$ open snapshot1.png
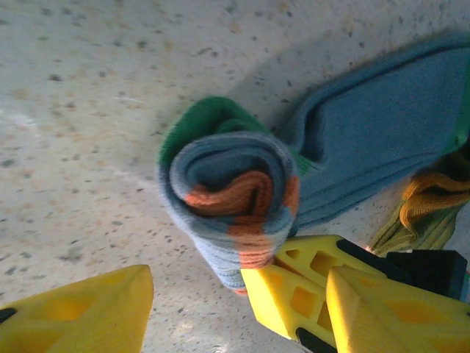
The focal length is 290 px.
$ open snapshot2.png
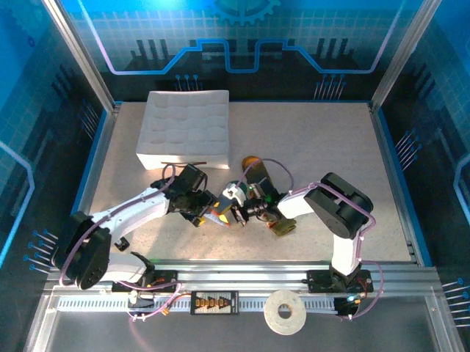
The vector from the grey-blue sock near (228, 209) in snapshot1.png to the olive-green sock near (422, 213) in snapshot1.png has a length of 179 mm.
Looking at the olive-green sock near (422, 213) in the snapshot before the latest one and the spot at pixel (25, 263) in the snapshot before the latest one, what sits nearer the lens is the spot at pixel (25, 263) in the snapshot before the latest one.
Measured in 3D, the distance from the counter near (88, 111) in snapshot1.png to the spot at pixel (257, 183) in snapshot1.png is 63 mm.
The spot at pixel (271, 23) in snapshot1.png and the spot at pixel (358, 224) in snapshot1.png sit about 161 mm from each other.
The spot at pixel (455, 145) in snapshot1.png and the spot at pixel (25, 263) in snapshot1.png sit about 252 mm from each other.
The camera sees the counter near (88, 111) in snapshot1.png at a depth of 98 mm.
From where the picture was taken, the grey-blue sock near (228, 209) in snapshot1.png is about 102 mm away.
